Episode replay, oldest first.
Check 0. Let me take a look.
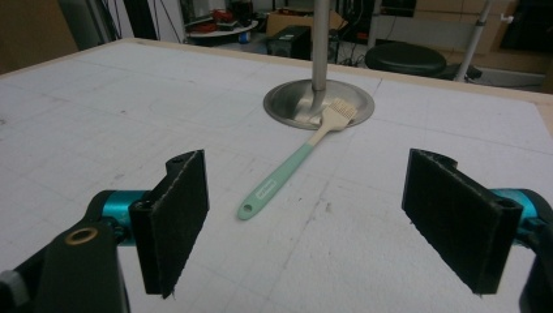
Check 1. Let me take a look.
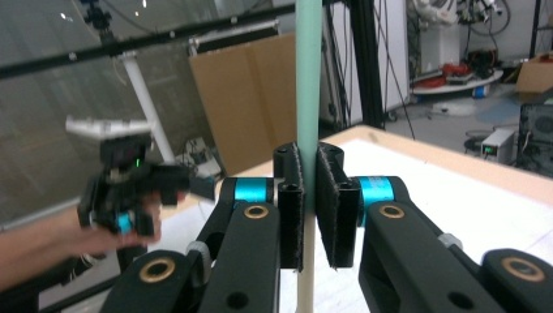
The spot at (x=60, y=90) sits 87.1 inches from the camera.
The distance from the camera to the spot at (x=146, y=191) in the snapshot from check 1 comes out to 12.4 inches.
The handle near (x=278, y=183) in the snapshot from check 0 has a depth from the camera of 10.0 inches.
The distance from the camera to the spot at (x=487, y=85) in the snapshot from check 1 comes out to 101.8 inches.
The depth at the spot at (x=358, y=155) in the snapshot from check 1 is 23.0 inches.
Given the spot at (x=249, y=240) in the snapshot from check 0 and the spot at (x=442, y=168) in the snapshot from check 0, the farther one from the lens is the spot at (x=249, y=240) in the snapshot from check 0.
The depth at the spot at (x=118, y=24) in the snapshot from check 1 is 82.2 inches.
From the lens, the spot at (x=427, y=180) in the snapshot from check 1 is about 17.7 inches away.
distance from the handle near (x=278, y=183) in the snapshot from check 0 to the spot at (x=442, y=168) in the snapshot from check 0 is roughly 7.1 inches
